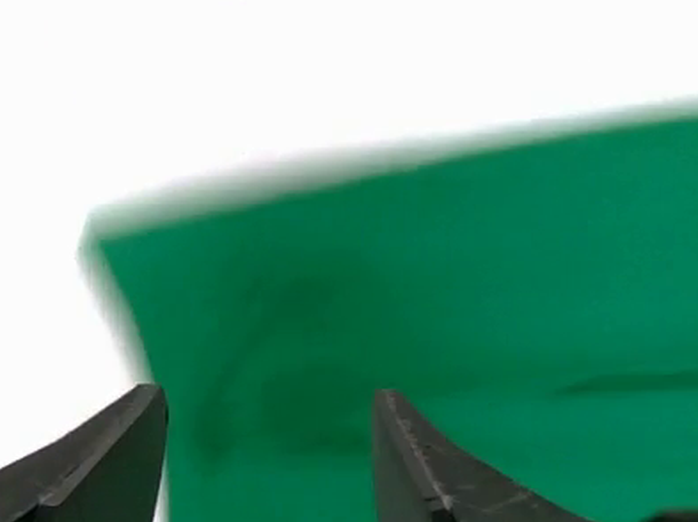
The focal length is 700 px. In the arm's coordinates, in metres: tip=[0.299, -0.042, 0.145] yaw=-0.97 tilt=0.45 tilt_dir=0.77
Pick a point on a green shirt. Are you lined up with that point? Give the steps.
Green shirt: pixel (537, 299)
Where the gripper would land: (308, 213)
Error right in the picture: about 0.094 m
Error up in the picture: about -0.031 m
Picture right, in the arm's axes = (cos(yaw), sin(yaw)) = (cos(-0.97), sin(-0.97)) = (0.565, -0.825)
Picture up, in the arm's axes = (-sin(yaw), cos(yaw)) = (0.825, 0.565)
Move = error right * picture right + error up * picture up = 0.094 * (0.565, -0.825) + (-0.031) * (0.825, 0.565) = (0.028, -0.095) m
Goal = tip + move = (0.299, -0.042) + (0.028, -0.095) = (0.327, -0.137) m
Length of the move = sqrt(0.028^2 + (-0.095)^2) = 0.099 m
Lined up (within 0.02 m)? 0.099 >= 0.02, so no
